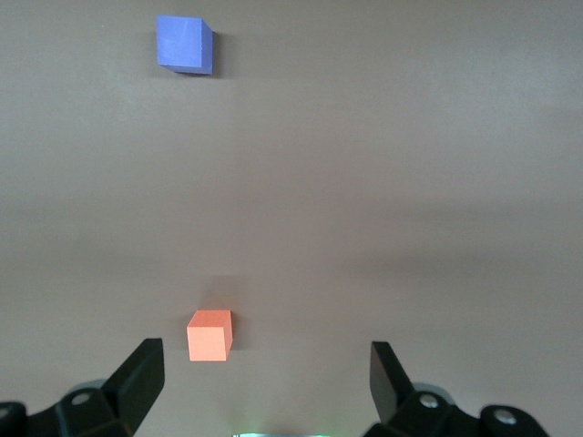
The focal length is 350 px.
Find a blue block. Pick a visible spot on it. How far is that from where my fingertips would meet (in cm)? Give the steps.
Where the fingertips would meet: pixel (270, 348), depth: about 16.4 cm
Blue block: pixel (185, 36), depth: about 45.8 cm
Forward = object depth - fingertip depth = 45.8 - 16.4 = 29.4 cm
Right of the fingertips: about -13.1 cm
Down from the fingertips: about -29.9 cm
Total distance = sqrt(forward^2 + right^2 + down^2) = sqrt(29.4^2 + (-13.1)^2 + (-29.9)^2) = 43.9 cm
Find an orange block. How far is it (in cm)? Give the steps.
Position in the image: (209, 330)
Edge pixels: (209, 309), (209, 360)
Span in pixels = 360 - 309 = 51 px
Actual span: about 8.4 cm
Depth = focal length * actual span / span in pixels = 350 * 8.4 / 51 = 57.6 cm
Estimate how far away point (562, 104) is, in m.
0.530
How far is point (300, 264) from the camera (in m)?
0.596
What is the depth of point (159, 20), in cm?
45.3
